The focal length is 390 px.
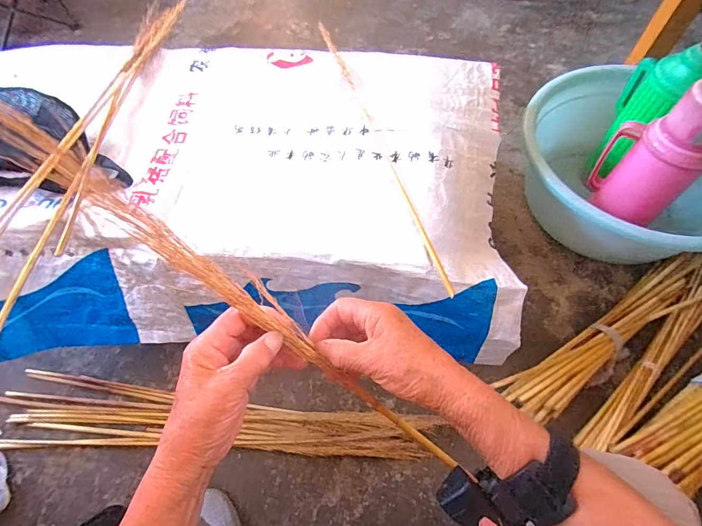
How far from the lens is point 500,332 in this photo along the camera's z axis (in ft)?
1.835

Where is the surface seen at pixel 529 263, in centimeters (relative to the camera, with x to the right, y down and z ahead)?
(38.4, 0.2, 83.4)

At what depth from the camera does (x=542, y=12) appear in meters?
1.247

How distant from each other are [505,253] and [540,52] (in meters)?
0.736

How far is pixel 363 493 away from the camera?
64.4cm

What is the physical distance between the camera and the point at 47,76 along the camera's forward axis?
2.715ft

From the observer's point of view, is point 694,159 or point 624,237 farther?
point 624,237

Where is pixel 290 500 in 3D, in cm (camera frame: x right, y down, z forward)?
(-10.1, 39.6, 64.4)

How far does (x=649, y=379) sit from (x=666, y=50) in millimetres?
653

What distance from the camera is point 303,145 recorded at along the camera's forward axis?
0.639 meters

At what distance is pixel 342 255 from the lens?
0.536 metres

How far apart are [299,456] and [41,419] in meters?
0.503

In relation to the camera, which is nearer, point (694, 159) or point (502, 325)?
point (502, 325)

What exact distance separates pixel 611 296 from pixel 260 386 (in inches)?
28.68

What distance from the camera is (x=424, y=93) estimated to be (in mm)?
675

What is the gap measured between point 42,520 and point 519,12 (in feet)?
5.748

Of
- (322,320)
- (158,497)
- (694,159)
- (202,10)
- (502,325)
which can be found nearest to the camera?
(158,497)

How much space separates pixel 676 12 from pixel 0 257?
127.0 centimetres

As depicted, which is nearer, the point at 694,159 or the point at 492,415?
the point at 492,415

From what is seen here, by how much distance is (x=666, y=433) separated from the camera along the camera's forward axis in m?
0.620

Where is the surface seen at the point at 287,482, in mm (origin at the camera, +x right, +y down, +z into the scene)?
(-107, 373, 656)

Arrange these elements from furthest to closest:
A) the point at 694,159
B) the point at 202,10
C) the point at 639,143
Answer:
1. the point at 202,10
2. the point at 639,143
3. the point at 694,159

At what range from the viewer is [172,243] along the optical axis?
255mm
